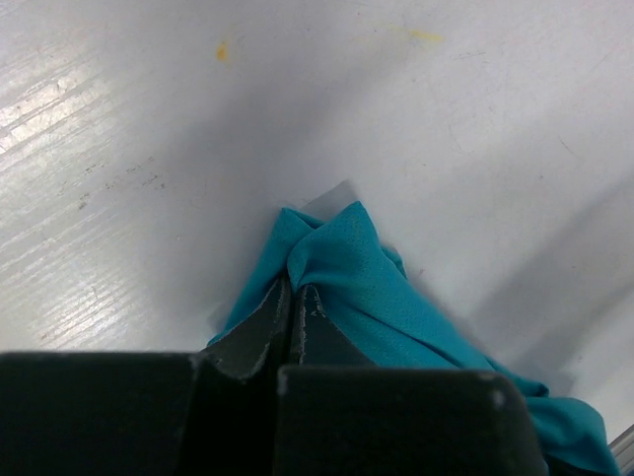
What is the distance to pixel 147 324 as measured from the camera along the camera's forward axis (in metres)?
0.140

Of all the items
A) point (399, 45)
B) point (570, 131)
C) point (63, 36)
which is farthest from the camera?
point (570, 131)

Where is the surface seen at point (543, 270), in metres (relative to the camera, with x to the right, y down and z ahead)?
(0.122, 0.018, 0.213)

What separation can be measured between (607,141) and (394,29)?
132mm

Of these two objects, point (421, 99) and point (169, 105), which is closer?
point (169, 105)

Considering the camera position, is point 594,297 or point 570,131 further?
point 594,297

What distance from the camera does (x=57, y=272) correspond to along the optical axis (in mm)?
122

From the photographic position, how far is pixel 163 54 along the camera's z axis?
0.112 m

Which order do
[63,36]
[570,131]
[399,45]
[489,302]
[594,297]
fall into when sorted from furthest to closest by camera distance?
[594,297]
[489,302]
[570,131]
[399,45]
[63,36]

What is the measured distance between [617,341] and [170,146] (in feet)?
1.026

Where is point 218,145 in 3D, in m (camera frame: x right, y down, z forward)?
(-0.031, -0.029, 0.126)

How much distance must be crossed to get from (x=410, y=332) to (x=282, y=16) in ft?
0.437

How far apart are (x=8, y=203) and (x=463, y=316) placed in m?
0.193

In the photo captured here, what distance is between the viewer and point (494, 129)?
165 mm

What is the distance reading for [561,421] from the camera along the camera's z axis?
22.8 cm

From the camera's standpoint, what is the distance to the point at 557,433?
22.7 centimetres

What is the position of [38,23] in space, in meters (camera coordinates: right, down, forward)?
(-0.070, -0.054, 0.099)

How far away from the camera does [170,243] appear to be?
0.132m

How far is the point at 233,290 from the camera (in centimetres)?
14.8

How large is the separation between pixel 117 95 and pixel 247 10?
4.5 centimetres

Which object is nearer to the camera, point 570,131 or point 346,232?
point 346,232

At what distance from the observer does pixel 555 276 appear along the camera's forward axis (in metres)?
0.219
